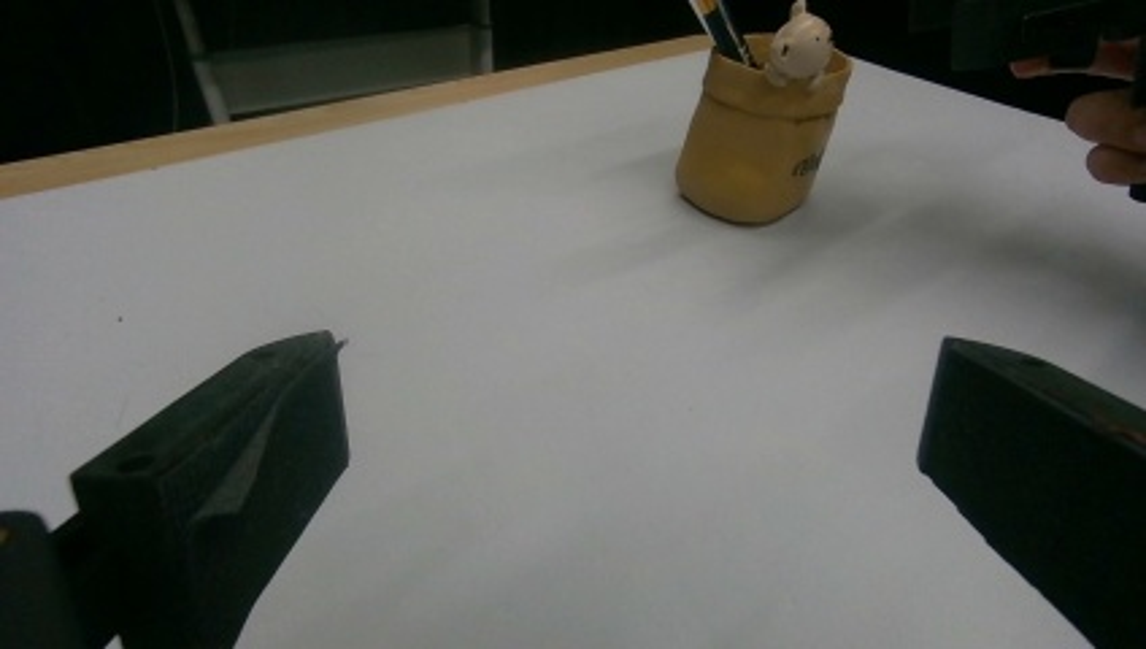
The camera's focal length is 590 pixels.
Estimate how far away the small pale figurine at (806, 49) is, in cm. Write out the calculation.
Physical span ≈ 2.7 cm
Opposite edges: (774, 36), (829, 59)
Apparent span = √((829 − 774)² + (59 − 36)²) = 60 px
Depth = focal length × physical span / apparent span = 590 × 2.7 / 60 = 26.6 cm
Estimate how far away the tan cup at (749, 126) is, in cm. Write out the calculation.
Physical span ≈ 6.9 cm
Opposite edges: (697, 110), (823, 149)
Apparent span = √((823 − 697)² + (149 − 110)²) = 132 px
Depth = focal length × physical span / apparent span = 590 × 6.9 / 132 = 30.8 cm
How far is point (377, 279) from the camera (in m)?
0.267
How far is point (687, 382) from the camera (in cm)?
23.0
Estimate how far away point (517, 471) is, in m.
0.194
